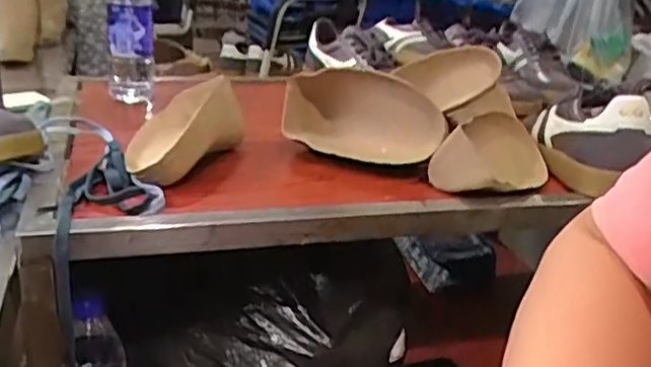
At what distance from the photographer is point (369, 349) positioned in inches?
29.81

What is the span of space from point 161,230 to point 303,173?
8.33 inches

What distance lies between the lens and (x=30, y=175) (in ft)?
2.118

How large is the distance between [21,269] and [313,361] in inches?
12.43

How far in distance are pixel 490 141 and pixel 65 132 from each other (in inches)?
18.07

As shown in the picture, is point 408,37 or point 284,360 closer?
point 284,360

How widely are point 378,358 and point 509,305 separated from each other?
1.595 ft

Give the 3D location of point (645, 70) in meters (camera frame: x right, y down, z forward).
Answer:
(0.805, -0.285, 1.688)

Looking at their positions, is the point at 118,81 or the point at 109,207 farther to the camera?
the point at 118,81

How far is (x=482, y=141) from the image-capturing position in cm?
69.0

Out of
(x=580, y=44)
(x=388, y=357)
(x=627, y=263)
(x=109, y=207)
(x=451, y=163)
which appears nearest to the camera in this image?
(x=627, y=263)

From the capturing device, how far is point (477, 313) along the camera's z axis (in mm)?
1147

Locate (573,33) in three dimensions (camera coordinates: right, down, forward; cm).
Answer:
(59.0, -35.6, 159.6)

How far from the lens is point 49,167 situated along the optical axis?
0.667 metres

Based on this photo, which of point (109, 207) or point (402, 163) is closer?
point (109, 207)

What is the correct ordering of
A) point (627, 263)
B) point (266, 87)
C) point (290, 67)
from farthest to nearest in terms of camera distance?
point (290, 67), point (266, 87), point (627, 263)

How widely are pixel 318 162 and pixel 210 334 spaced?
0.712 feet

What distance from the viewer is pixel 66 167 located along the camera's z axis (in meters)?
0.717

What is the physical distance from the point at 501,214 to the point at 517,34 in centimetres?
57.2

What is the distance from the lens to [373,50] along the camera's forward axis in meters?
0.964

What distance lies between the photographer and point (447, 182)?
679 millimetres

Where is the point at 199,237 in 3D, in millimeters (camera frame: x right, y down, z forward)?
(-103, 44, 548)

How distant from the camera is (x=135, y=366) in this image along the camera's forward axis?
2.318 feet
